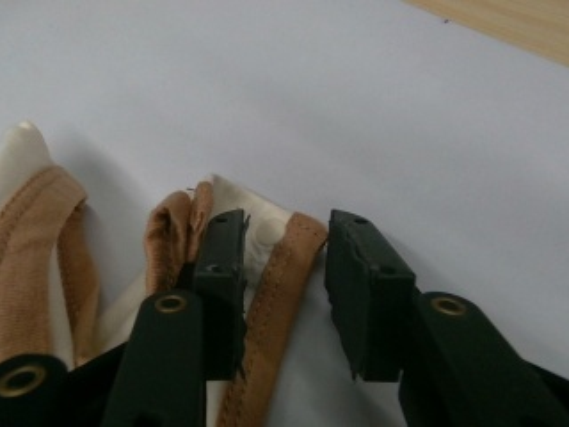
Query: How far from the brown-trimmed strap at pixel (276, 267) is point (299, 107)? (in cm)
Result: Best guess: 7 cm.
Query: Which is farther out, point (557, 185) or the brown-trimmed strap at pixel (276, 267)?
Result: I'd go with point (557, 185).
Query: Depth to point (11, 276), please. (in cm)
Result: Somewhere near 8 cm.
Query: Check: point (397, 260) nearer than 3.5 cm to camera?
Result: No
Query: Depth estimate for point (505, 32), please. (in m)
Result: Maybe 0.19 m.
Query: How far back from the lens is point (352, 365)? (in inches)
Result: Close to 3 in.
